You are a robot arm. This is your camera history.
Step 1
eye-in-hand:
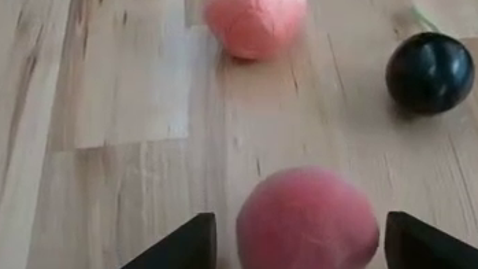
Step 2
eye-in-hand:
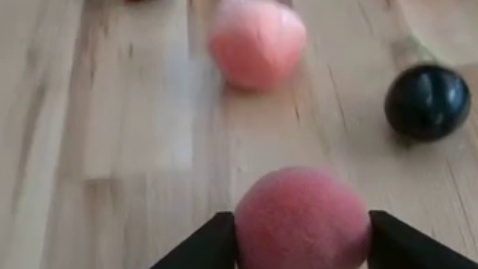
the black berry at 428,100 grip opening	2.5 cm
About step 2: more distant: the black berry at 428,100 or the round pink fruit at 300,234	the black berry
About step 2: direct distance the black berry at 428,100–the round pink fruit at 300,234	6.2 cm
